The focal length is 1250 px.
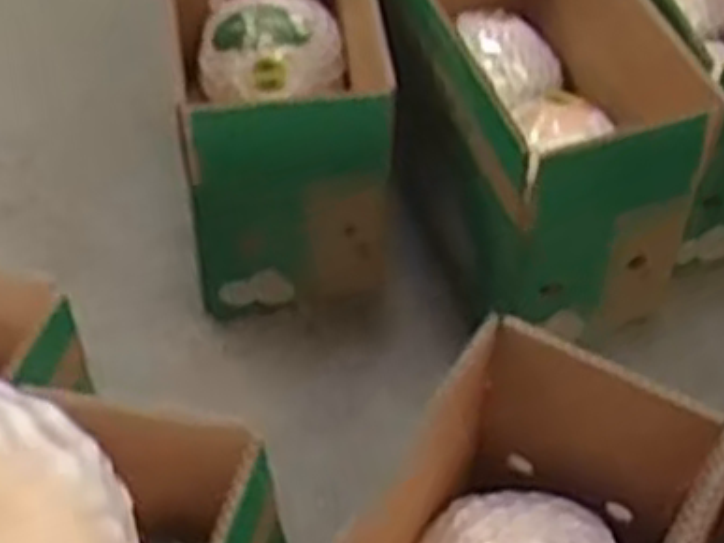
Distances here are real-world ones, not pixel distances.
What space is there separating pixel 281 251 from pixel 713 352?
0.349 m

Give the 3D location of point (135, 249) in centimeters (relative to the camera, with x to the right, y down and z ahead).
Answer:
(-17.8, -1.7, 100.1)

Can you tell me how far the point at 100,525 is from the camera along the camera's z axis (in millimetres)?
257

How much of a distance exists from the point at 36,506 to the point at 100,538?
1.7 centimetres

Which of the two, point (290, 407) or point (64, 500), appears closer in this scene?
point (64, 500)

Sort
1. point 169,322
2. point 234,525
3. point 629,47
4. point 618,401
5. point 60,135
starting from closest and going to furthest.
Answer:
point 234,525 < point 618,401 < point 629,47 < point 169,322 < point 60,135

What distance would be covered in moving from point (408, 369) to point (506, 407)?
0.604 feet

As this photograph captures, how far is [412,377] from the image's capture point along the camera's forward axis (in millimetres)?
907

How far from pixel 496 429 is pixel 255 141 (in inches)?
9.50

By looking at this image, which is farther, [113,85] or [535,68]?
[113,85]

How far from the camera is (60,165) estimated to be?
1073 millimetres

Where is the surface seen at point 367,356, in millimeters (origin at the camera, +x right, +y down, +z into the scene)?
(5, 63, 928)

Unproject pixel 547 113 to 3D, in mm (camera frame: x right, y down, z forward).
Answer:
(134, -115, 895)

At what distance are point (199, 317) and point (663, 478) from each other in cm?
40.2

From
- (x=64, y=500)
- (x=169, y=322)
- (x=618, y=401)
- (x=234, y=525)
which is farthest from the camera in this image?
(x=169, y=322)

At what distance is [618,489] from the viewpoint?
741mm

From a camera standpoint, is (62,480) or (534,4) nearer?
(62,480)

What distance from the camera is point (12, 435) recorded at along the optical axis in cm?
24.9

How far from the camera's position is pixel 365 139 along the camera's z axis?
0.817 metres

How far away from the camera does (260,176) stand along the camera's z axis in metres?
0.839

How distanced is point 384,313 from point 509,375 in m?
0.251

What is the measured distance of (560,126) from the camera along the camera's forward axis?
88.2 centimetres

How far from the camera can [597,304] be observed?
87.1cm
